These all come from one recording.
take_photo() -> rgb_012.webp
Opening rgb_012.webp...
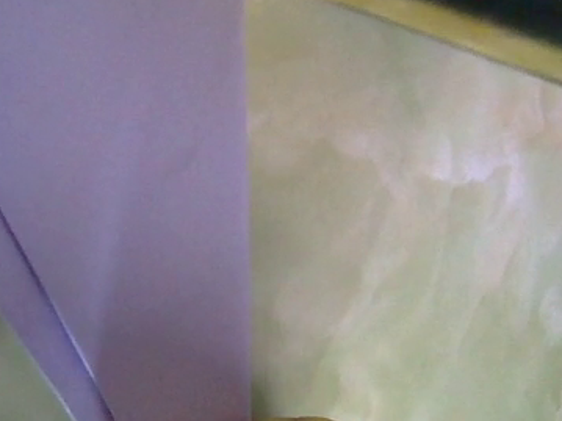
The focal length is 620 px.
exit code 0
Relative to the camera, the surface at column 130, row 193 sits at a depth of 0.07 m.
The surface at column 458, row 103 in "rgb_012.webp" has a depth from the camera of 0.12 m.
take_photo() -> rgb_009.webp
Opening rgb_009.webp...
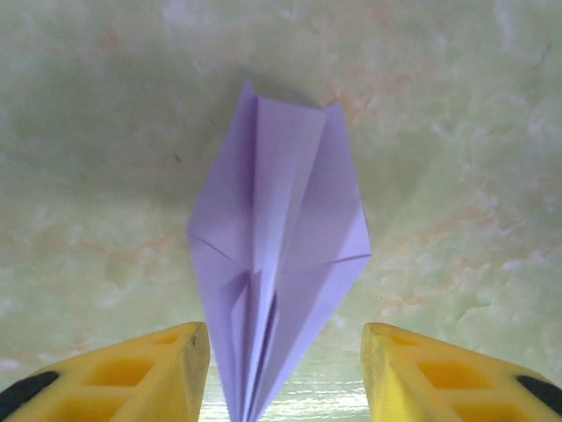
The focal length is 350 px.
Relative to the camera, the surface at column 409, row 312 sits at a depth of 0.23 m.
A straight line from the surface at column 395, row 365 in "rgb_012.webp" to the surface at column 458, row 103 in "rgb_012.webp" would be 0.05 m long.
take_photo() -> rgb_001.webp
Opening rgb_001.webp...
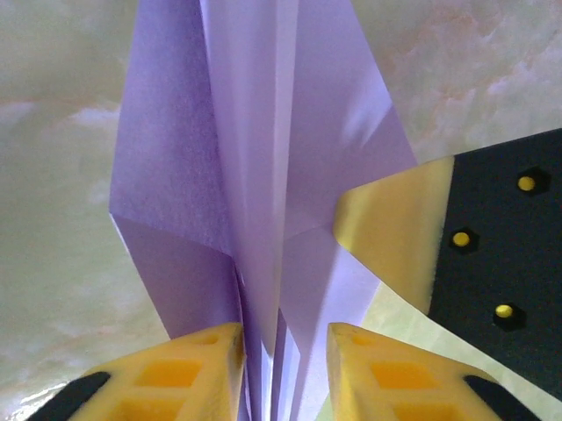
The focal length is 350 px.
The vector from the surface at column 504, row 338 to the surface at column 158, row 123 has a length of 0.10 m.
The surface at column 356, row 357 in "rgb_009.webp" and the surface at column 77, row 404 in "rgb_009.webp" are 0.19 m apart.
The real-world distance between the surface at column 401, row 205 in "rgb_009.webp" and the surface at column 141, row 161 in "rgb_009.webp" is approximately 0.17 m.
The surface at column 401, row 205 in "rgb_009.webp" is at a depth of 0.23 m.
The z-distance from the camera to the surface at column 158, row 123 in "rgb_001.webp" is 0.10 m.
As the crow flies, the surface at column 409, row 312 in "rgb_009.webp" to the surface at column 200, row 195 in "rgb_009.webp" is 0.15 m.
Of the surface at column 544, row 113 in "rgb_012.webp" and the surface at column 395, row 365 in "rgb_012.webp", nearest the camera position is the surface at column 395, row 365 in "rgb_012.webp".
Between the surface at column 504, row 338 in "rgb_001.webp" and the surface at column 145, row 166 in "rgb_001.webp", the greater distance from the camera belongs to the surface at column 145, row 166 in "rgb_001.webp".
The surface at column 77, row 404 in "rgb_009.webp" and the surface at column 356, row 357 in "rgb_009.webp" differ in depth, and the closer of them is the surface at column 77, row 404 in "rgb_009.webp".
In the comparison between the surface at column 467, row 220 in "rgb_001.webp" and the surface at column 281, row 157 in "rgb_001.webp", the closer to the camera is the surface at column 467, row 220 in "rgb_001.webp".
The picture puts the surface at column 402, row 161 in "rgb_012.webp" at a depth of 0.11 m.
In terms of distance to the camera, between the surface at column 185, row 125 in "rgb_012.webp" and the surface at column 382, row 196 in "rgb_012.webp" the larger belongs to the surface at column 382, row 196 in "rgb_012.webp".
